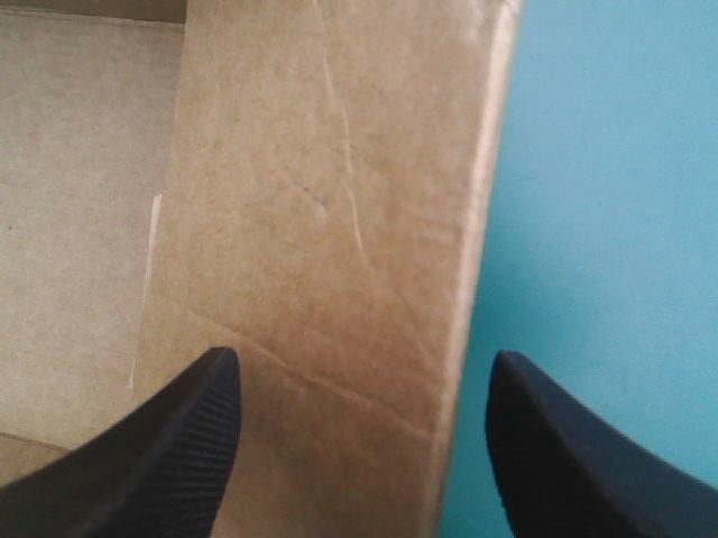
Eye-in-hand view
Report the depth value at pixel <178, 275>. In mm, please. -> 152
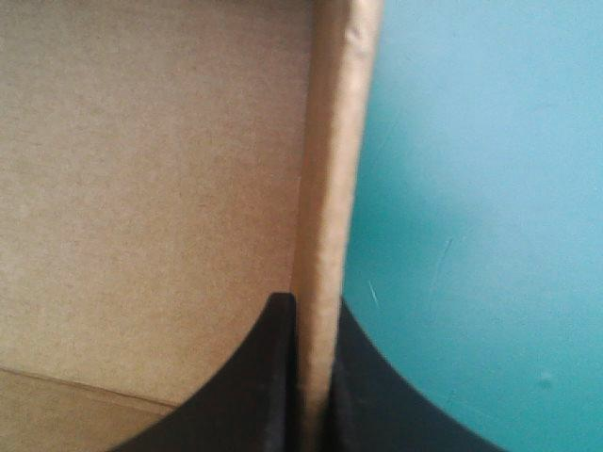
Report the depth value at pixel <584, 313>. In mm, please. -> 179
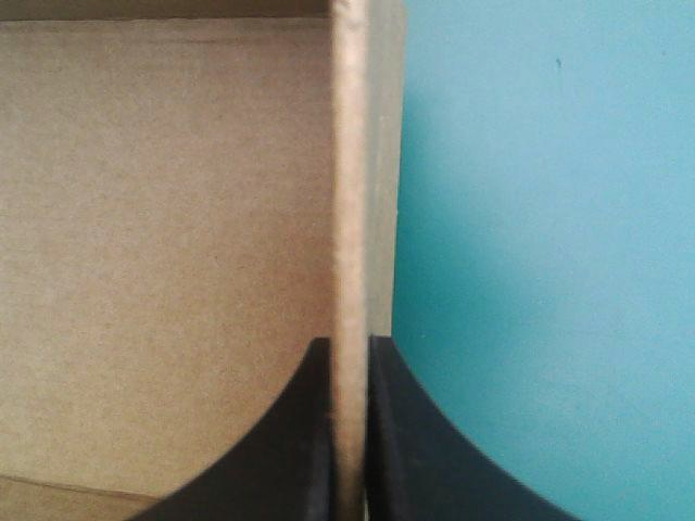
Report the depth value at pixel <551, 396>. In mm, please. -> 219
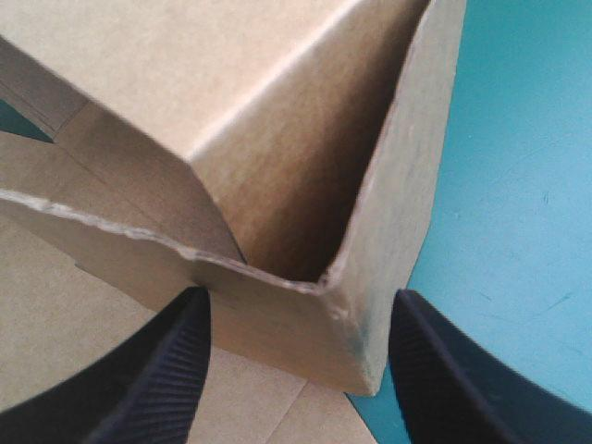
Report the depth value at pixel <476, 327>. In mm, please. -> 237
